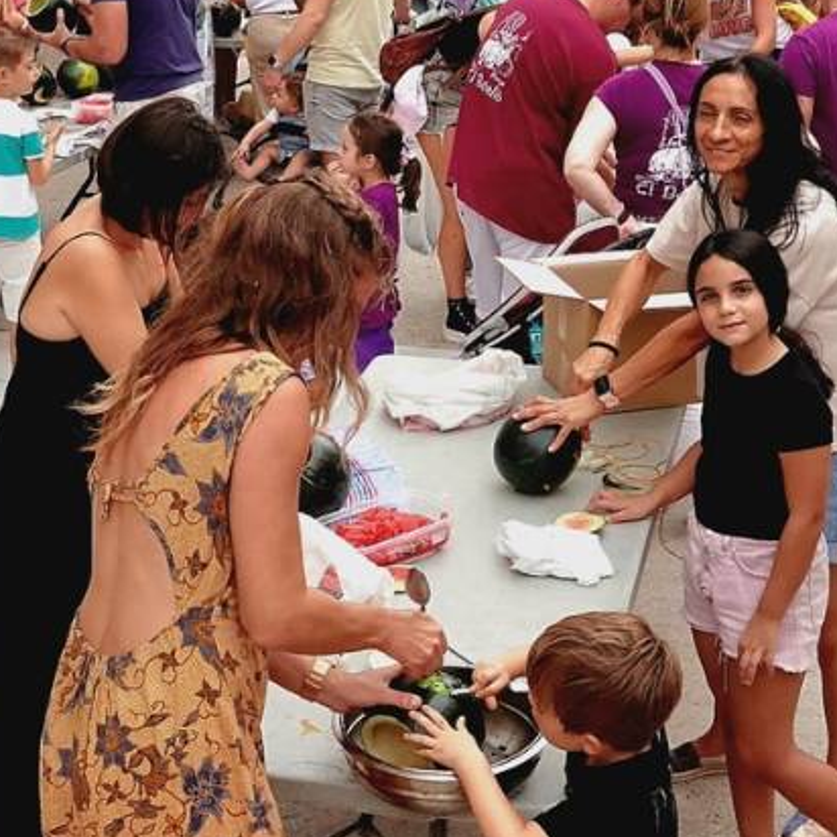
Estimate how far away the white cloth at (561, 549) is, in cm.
385.5
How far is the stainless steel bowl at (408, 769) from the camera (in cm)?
314.5
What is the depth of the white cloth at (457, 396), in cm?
470.7
